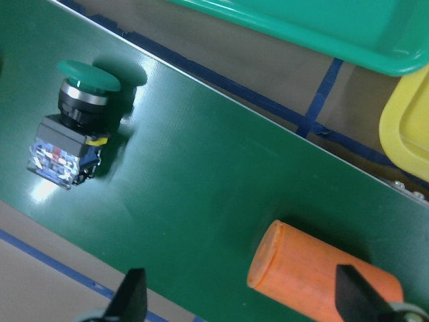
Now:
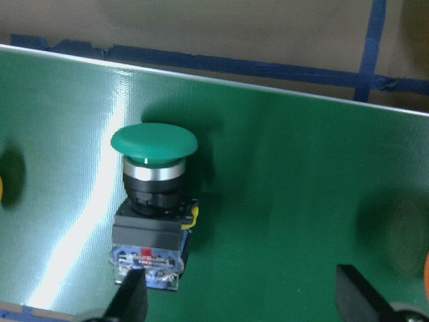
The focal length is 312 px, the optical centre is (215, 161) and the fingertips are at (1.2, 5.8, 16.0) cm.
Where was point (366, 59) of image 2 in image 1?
[312, 107]
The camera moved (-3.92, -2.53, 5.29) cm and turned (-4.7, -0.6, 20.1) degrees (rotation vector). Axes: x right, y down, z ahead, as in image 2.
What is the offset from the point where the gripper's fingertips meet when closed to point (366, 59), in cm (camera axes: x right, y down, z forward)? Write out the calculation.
In image 1: (312, 107)
Lens distortion: small
Without the rotation = (312, 107) rotated by (4.7, 0.6, -20.1) degrees = (288, 49)
Disparity in x = 288 - 366 = -78 px
Pixels from centre = 288 - 215 = 73 px
Depth = (focal length * move right - pixels from centre * move ahead) / disparity = (312 * (-3.92) - 73 * 5.29) / (-78) = (-1223.04 - 386.17) / (-78) = -1609.21 / (-78) = 20.6 cm
Right of the camera = (x - centre x) * depth / focal length = (366 - 215) * 20.6 / 312 = 10.0 cm
Down from the camera = (y - centre y) * depth / focal length = (59 - 161) * 20.6 / 312 = -6.7 cm
Offset = (right, down, depth) - fingertips = (10.0, -6.7, 20.6) - (1.2, 5.8, 16.0) = (8.8, -12.5, 4.6) cm
Between the fingers? no
